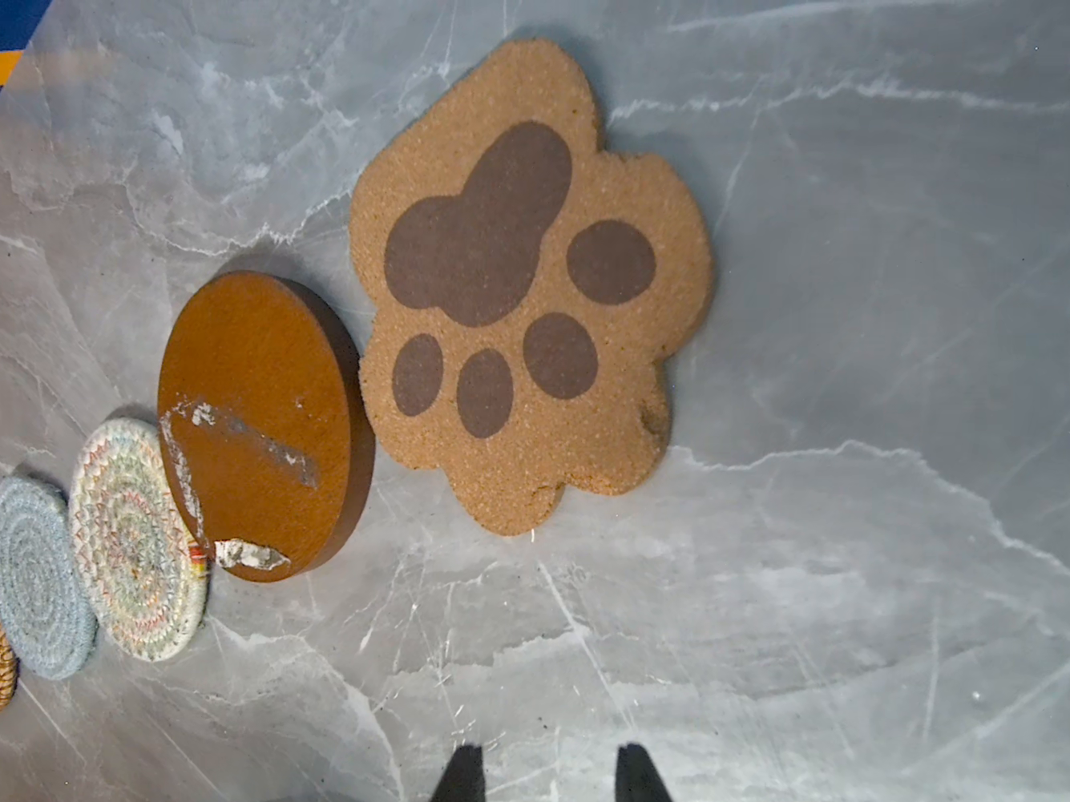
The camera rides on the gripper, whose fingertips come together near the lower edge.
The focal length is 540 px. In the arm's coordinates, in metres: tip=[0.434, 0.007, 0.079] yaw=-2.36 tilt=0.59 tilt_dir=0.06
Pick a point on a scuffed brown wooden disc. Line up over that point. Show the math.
Scuffed brown wooden disc: pixel (264, 425)
Where the gripper would land: (656, 636)
Gap right in the picture ~ -0.143 m
Gap up in the picture ~ 0.055 m
Picture right, in the arm's axes = (cos(yaw), sin(yaw)) = (cos(-2.36), sin(-2.36)) = (-0.710, -0.704)
Picture up, in the arm's axes = (-sin(yaw), cos(yaw)) = (0.704, -0.710)
Move = gap right * picture right + gap up * picture up = -0.143 * (-0.710, -0.704) + 0.055 * (0.704, -0.710) = (0.140, 0.062) m
New position = tip + move = (0.434, 0.007) + (0.140, 0.062) = (0.574, 0.069) m
Length of the move = sqrt(0.140**2 + 0.062**2) = 0.153 m
Already lined up (within 0.02 m)? 0.153 >= 0.02, so no
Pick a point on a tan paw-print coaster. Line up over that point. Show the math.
Tan paw-print coaster: pixel (531, 245)
Where the gripper would land: (656, 636)
Gap right in the picture ~ -0.034 m
Gap up in the picture ~ 0.102 m
Picture right, in the arm's axes = (cos(yaw), sin(yaw)) = (cos(-2.36), sin(-2.36)) = (-0.710, -0.704)
Picture up, in the arm's axes = (-sin(yaw), cos(yaw)) = (0.704, -0.710)
Move = gap right * picture right + gap up * picture up = -0.034 * (-0.710, -0.704) + 0.102 * (0.704, -0.710) = (0.096, -0.048) m
New position = tip + move = (0.434, 0.007) + (0.096, -0.048) = (0.530, -0.041) m
Length of the move = sqrt(0.096**2 + (-0.048)**2) = 0.107 m
Already lined up (within 0.02 m)? 0.107 >= 0.02, so no
